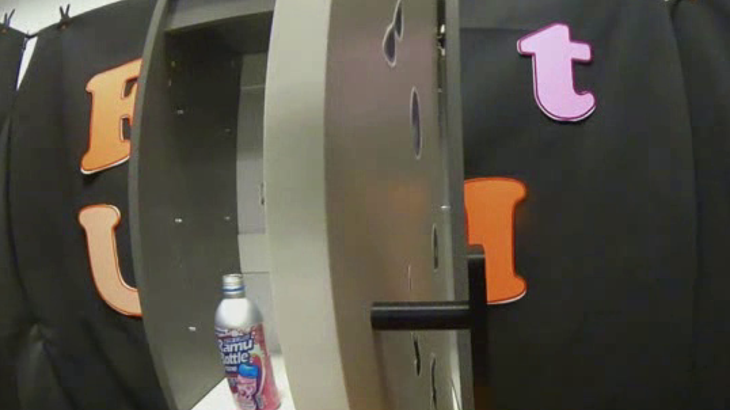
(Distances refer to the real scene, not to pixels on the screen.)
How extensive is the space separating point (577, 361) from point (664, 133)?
649 mm

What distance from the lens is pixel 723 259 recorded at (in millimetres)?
695

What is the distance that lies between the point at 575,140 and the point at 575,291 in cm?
37.4

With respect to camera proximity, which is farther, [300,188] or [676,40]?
[676,40]

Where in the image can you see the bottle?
[244, 365]

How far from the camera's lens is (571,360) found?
0.831 m

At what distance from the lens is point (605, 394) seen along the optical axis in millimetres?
825

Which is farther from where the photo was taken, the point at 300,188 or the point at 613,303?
the point at 613,303

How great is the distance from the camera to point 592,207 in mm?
826

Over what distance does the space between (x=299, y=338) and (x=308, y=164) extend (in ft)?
0.146

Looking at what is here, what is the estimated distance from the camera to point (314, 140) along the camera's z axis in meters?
0.096

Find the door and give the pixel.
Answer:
(346,183)

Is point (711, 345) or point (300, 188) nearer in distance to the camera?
point (300, 188)

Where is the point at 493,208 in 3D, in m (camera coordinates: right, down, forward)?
(0.256, 0.007, 0.837)

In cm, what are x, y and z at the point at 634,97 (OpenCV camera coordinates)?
(59.1, -29.5, 81.3)

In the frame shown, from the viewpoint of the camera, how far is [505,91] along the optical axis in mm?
842

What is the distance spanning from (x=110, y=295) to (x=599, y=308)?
1.079 metres

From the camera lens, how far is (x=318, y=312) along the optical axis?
0.311 ft

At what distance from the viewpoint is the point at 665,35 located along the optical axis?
816mm
